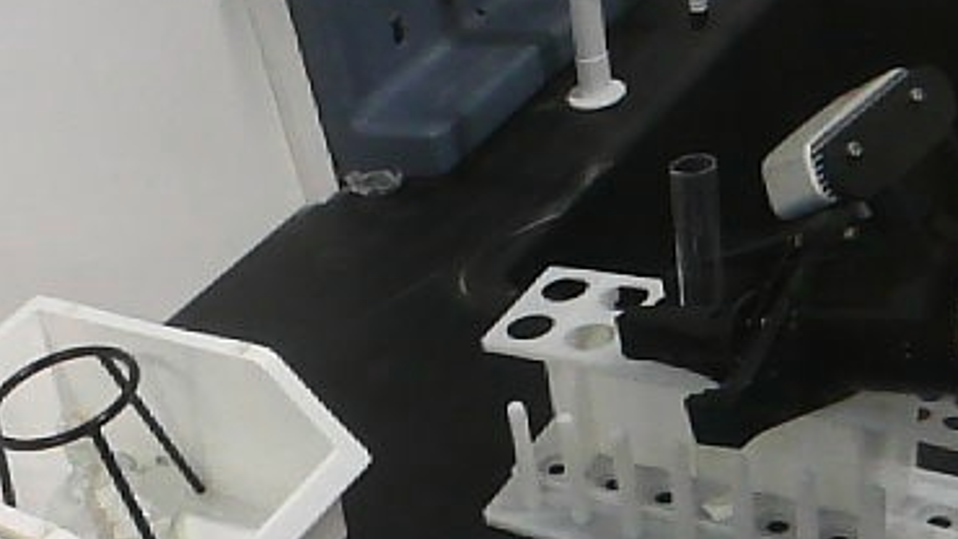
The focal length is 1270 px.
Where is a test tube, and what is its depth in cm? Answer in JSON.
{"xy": [697, 218], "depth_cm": 52.7}
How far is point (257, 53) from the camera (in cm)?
92.5
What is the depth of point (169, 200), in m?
0.894
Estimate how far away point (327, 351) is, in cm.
83.0
